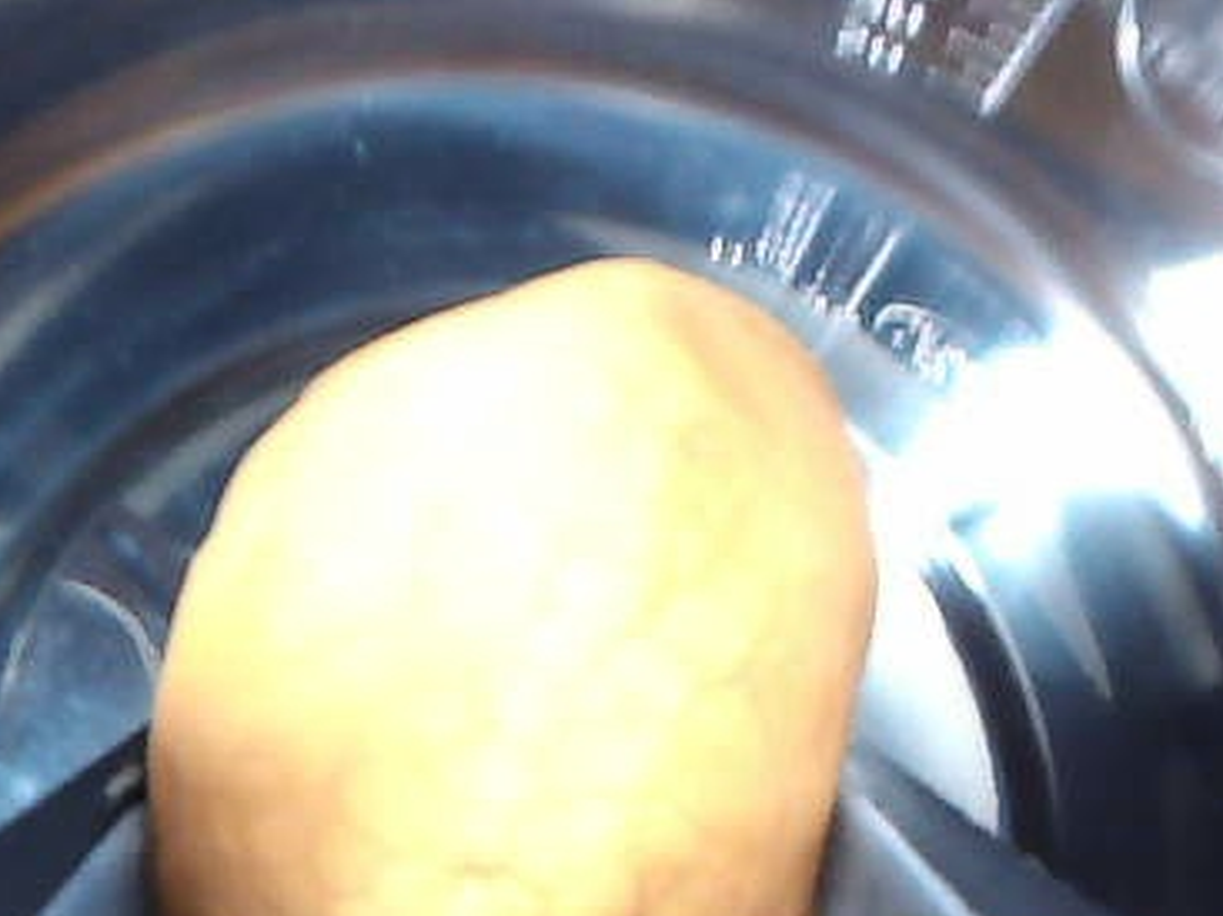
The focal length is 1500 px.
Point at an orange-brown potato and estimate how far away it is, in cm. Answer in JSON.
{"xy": [516, 747], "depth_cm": 9.4}
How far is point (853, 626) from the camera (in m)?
0.11
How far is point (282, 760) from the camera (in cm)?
9.8
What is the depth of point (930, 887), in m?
0.10
